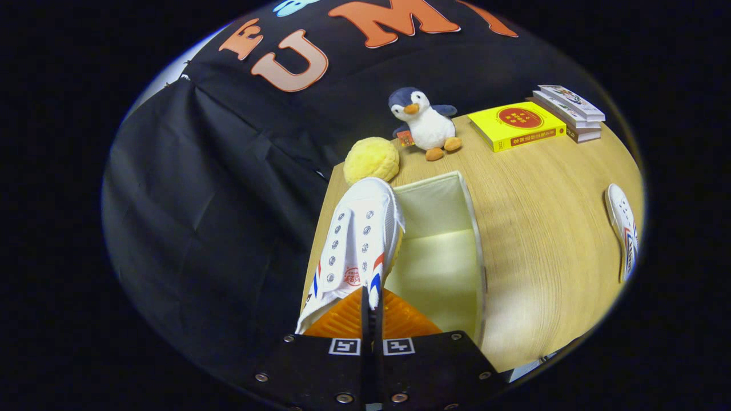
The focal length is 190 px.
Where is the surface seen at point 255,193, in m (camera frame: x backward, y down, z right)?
(-0.767, -0.106, -0.554)

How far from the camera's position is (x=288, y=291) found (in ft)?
2.414

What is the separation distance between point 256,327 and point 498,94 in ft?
4.592

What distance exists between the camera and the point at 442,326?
0.230 m

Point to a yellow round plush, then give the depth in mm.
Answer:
(372, 160), 443 mm

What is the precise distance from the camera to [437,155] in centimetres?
44.9

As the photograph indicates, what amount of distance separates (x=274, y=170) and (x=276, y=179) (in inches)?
1.99

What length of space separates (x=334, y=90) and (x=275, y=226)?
0.740 meters

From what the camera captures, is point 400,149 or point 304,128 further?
point 304,128

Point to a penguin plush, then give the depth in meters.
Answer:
[425, 122], 0.400 meters

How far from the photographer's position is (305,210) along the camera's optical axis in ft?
3.209

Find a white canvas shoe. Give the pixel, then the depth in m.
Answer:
(360, 240), 0.162 m

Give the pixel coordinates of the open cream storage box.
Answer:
(470,229)

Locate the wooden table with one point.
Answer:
(542,229)

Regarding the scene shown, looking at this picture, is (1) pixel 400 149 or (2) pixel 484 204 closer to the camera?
(2) pixel 484 204

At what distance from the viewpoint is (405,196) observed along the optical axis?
10.03 inches

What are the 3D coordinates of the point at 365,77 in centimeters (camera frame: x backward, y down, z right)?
(-50.1, -56.0, -2.2)

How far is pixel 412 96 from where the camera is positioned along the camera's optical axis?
349 millimetres

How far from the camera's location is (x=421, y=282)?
0.300 m

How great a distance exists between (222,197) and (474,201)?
88.2 cm

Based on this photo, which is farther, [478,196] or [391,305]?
[478,196]

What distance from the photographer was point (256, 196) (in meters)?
0.767

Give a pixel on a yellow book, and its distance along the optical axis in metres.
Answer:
[517, 126], 0.317 metres
